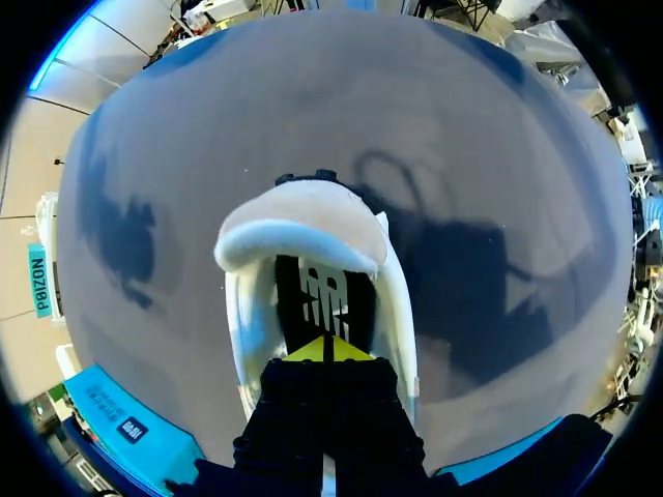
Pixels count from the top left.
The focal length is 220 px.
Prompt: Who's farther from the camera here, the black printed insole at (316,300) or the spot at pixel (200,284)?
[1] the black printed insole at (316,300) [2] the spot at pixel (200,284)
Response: [2] the spot at pixel (200,284)

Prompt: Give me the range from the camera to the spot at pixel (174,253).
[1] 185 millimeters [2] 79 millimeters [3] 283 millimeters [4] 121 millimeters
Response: [1] 185 millimeters

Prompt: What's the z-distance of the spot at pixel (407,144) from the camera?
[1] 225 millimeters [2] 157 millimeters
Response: [2] 157 millimeters

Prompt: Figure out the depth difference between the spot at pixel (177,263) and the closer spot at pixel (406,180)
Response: 26 millimeters.

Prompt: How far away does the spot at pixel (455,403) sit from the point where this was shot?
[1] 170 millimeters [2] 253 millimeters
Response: [1] 170 millimeters

